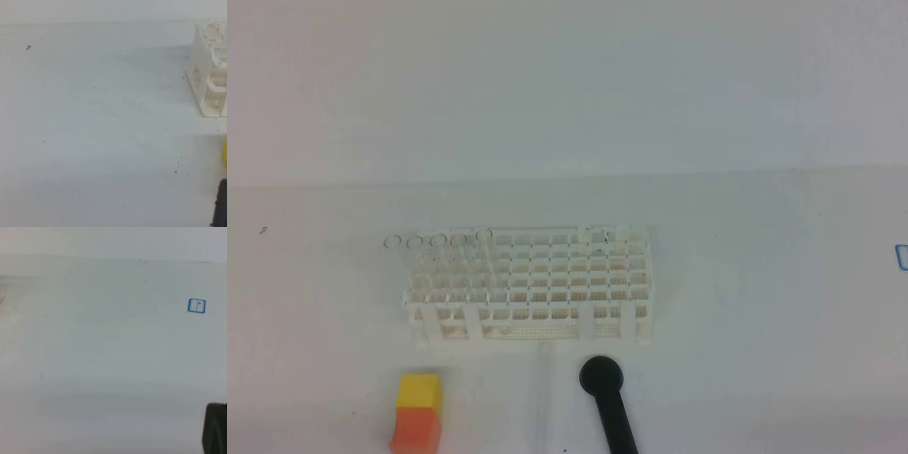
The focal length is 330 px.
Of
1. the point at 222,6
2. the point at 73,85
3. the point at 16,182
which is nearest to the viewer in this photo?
the point at 16,182

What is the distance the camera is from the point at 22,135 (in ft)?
1.252

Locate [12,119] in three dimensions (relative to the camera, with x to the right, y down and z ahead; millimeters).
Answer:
(-121, 7, 407)

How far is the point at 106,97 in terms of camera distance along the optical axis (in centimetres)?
43.6

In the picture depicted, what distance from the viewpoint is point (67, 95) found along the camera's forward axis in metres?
0.443

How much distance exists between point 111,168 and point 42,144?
0.084 m

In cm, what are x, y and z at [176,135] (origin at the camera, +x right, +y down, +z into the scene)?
(7.2, 2.5, 37.6)

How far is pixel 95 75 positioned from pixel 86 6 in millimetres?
196

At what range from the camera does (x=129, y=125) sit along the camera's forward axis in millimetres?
389

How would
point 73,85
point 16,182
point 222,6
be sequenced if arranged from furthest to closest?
point 222,6, point 73,85, point 16,182

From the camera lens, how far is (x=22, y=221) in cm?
28.8

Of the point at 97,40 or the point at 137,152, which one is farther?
the point at 97,40

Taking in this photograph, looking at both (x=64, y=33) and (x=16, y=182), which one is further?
(x=64, y=33)

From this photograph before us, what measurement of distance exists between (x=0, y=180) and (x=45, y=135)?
74 millimetres

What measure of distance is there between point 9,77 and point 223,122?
30.2 centimetres

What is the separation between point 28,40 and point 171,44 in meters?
0.247

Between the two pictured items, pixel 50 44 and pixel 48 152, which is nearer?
pixel 48 152

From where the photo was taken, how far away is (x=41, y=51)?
552 mm

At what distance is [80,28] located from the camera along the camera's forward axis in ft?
2.034

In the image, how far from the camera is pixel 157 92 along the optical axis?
0.446 metres

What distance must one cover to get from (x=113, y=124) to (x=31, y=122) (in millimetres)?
98

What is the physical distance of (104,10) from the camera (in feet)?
2.047

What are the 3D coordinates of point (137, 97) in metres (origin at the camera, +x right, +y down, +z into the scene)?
(0.032, -0.021, 0.437)
